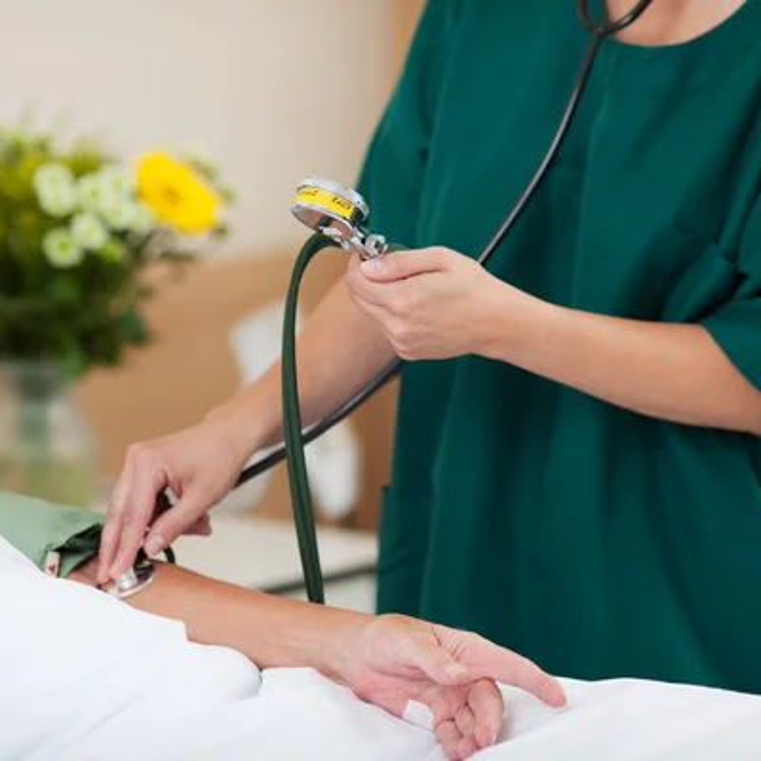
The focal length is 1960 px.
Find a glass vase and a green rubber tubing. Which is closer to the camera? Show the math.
Glass vase: at (37, 436), depth ≈ 227.8 cm
Green rubber tubing: at (297, 427), depth ≈ 141.4 cm
Comparison: 141.4 < 227.8
Closer: green rubber tubing
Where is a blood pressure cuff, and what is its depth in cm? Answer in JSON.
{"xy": [35, 526], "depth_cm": 152.6}
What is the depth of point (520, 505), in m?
1.631
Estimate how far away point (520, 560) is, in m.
1.631
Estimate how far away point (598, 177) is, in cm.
154.7
